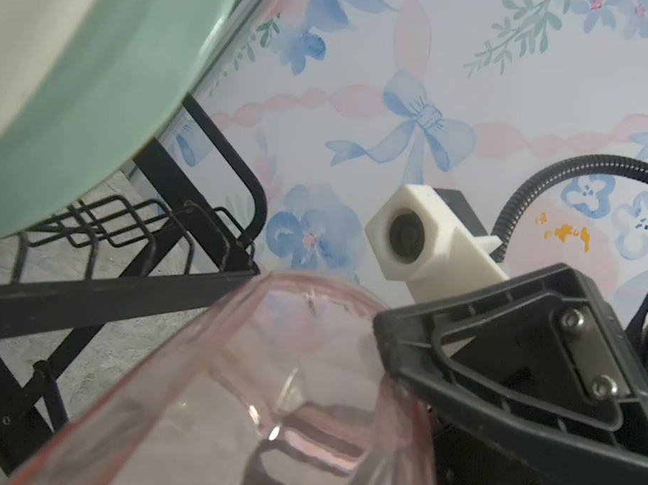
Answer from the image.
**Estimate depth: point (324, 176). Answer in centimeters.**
70.9

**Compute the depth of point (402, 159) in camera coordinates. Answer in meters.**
0.659

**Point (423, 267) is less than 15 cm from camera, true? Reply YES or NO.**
NO

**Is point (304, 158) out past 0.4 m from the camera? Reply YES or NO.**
YES

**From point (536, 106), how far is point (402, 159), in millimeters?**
184

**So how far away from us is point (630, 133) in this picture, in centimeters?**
53.2

